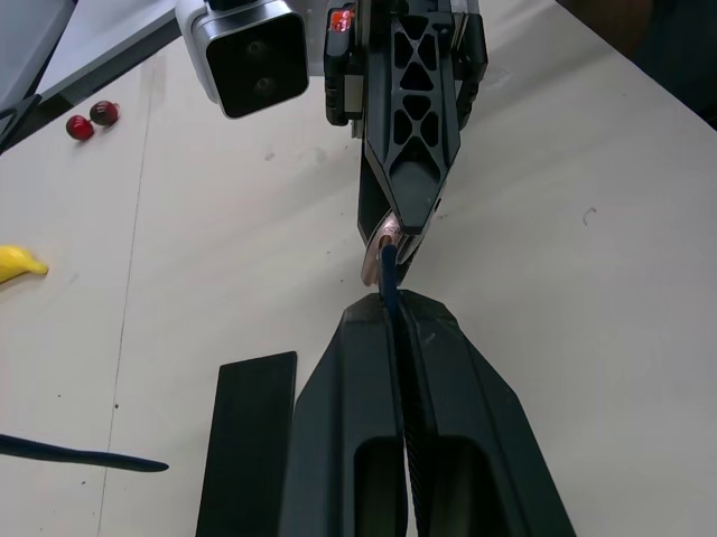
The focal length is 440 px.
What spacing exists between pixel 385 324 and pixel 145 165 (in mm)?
497

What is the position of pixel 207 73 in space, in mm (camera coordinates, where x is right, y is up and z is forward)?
(-58, 75, 169)

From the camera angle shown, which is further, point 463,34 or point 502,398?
point 463,34

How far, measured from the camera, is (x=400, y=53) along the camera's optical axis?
0.142 m

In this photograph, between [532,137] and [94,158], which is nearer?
[532,137]

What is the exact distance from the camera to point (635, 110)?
0.257m

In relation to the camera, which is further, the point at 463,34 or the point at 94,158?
the point at 94,158

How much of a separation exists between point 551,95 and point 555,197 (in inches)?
3.37

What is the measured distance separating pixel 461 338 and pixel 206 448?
0.798 ft

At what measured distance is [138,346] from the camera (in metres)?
0.343

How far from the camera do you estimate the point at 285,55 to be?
0.175 metres

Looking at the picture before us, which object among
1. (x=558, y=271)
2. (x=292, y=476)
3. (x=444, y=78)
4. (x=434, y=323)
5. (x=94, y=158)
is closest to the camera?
(x=292, y=476)

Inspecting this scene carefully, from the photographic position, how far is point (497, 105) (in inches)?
11.95

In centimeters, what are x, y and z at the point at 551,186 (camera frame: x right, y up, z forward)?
(11.1, 4.7, 25.2)

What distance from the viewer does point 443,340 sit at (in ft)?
0.242

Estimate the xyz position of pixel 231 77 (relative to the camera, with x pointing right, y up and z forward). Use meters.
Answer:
(-0.050, 0.075, 0.173)

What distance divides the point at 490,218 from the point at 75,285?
1.288 feet

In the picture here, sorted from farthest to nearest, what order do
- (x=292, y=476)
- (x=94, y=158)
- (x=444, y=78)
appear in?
(x=94, y=158), (x=444, y=78), (x=292, y=476)

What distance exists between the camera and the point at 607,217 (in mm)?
229

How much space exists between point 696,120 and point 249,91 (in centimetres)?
23.6

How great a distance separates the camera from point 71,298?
0.419 meters

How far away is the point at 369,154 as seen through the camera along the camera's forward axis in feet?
0.439
